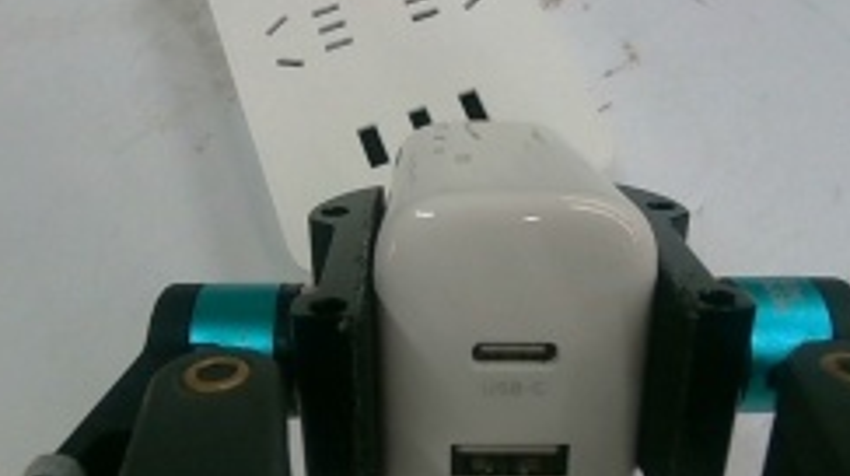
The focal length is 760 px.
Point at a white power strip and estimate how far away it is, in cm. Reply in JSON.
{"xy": [386, 29], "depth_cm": 20.9}
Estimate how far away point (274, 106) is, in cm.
20.2
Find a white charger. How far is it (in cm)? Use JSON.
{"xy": [515, 260], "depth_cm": 8.7}
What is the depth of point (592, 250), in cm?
8.7
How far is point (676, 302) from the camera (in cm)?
8.5
